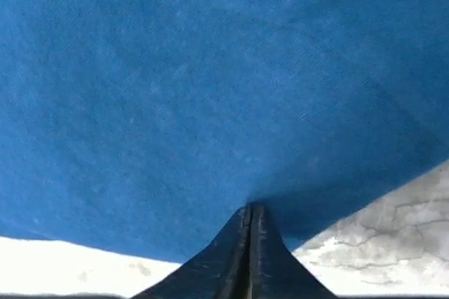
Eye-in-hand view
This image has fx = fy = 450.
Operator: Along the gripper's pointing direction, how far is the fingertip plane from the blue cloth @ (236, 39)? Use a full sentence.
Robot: Only counting the approach direction, the blue cloth @ (236, 39) is forward of the fingertip plane by 2.0 centimeters.
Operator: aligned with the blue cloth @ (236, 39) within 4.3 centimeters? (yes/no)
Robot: No
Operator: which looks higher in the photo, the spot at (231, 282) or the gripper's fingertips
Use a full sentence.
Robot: The gripper's fingertips are higher in the photo.
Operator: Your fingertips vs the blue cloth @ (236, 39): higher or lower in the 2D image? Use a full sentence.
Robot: In the 2D image, the fingertips appear lower than the blue cloth @ (236, 39).
